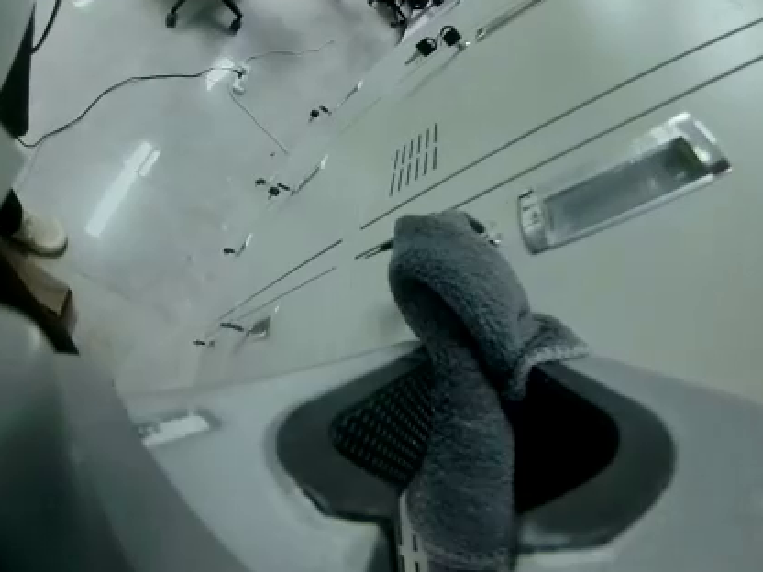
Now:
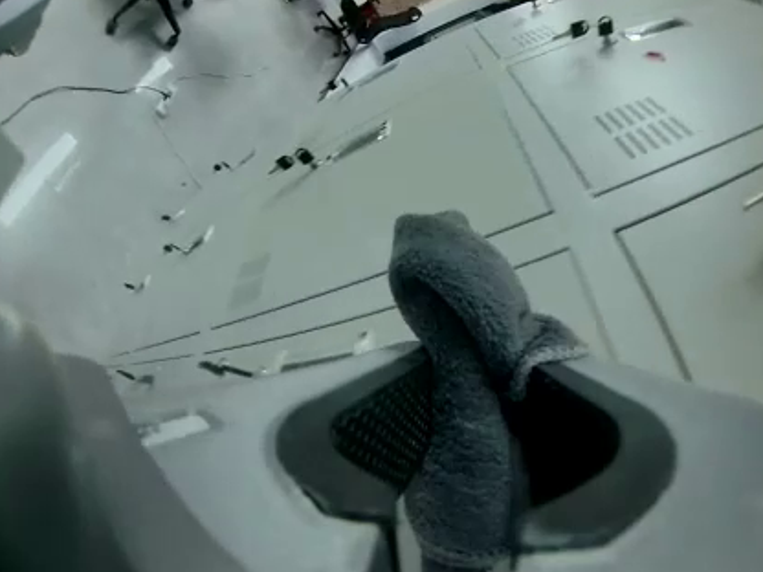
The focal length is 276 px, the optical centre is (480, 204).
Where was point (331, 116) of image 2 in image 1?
[452, 18]
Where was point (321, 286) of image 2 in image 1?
[562, 103]
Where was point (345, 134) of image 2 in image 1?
[489, 16]
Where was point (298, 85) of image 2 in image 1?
[364, 54]
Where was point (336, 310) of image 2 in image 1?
[607, 111]
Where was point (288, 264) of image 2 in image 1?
[482, 112]
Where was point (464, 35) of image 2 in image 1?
out of view
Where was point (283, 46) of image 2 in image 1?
[342, 21]
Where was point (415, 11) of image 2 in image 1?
out of view
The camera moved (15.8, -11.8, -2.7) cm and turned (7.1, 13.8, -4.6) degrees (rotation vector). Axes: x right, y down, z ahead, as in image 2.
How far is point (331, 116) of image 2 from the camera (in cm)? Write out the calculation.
Match in image 1: (452, 18)
Lens distortion: too large to triangulate
Depth by eye ≈ 51.2 cm
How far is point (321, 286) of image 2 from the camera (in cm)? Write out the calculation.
Match in image 1: (562, 103)
Lens distortion: too large to triangulate
Depth by eye ≈ 22.5 cm
